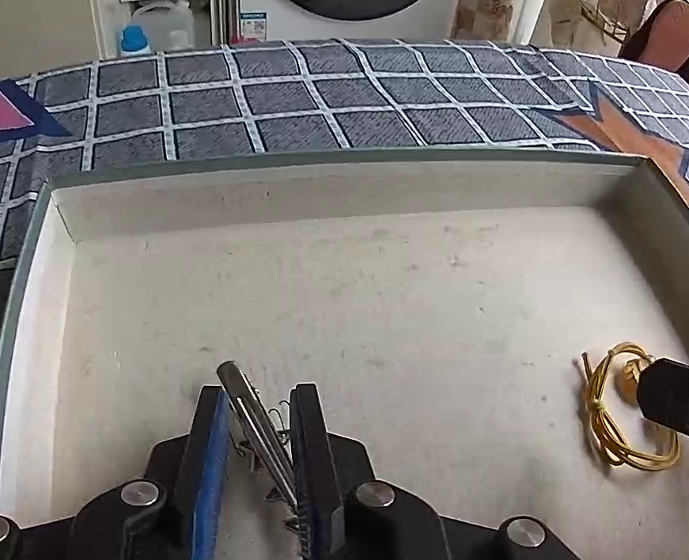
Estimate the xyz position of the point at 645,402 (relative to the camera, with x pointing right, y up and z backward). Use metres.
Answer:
(0.100, -0.039, -0.134)

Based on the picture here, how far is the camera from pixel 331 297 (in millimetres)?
181

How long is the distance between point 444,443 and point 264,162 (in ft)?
0.39

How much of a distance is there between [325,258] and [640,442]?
0.488 feet

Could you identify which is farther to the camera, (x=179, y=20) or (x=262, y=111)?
(x=179, y=20)

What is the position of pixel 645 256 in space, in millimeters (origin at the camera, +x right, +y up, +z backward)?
(163, 12, -225)

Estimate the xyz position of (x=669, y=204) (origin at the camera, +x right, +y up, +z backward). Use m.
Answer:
(0.174, 0.038, -0.214)

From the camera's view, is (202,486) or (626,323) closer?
(202,486)

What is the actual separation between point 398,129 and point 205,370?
0.562 feet

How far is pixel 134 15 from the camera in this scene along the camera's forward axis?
0.99 metres

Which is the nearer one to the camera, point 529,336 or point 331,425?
point 331,425

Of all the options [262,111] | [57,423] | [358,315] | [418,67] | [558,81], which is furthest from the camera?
[558,81]

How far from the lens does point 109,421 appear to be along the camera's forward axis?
139 mm

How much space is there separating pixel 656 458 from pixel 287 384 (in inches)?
5.58

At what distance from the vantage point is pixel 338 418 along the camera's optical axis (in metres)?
0.15

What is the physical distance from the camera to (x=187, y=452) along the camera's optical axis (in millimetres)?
85

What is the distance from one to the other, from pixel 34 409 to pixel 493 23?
1458 millimetres

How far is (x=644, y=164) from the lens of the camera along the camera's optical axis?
225 mm

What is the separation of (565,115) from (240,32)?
973mm

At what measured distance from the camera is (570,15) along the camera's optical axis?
0.85m

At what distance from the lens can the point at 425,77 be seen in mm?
301

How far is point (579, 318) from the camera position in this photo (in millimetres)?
193

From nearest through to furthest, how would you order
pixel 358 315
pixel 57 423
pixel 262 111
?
1. pixel 57 423
2. pixel 358 315
3. pixel 262 111
